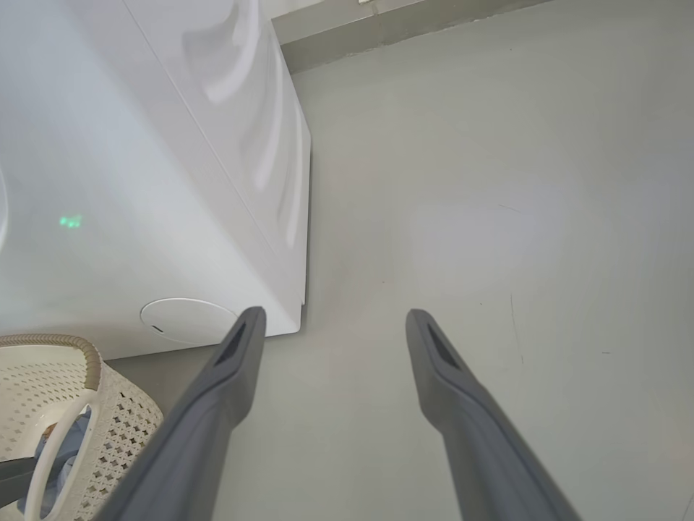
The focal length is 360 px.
The wall skirting seen at (368, 30) is it farther from camera than the basket seen at (121, 426)?
[A] No [B] Yes
[B] Yes
How much more distant than the washing machine seen at (116, 180) is pixel (610, 394)?
[A] 9 centimetres [B] 3 centimetres [C] 6 centimetres [D] 15 centimetres
[A] 9 centimetres
Estimate how far from the lens pixel (542, 179) is.
[A] 49 centimetres [B] 72 centimetres [C] 34 centimetres
[A] 49 centimetres
Tell me how far into the scene pixel (625, 470) sits, measured from the camera.
[A] 16 centimetres [B] 29 centimetres
[B] 29 centimetres
From the camera's point of view, is pixel (118, 46) or pixel (331, 365) farther away?
[A] pixel (331, 365) [B] pixel (118, 46)
[A] pixel (331, 365)
How far is the washing machine seen at (116, 180) to pixel (118, 46)?
[A] 8 centimetres [B] 12 centimetres
[A] 8 centimetres
How far away does pixel (468, 401) sit from the point where this was shot?
[A] 8 centimetres [B] 5 centimetres
[A] 8 centimetres
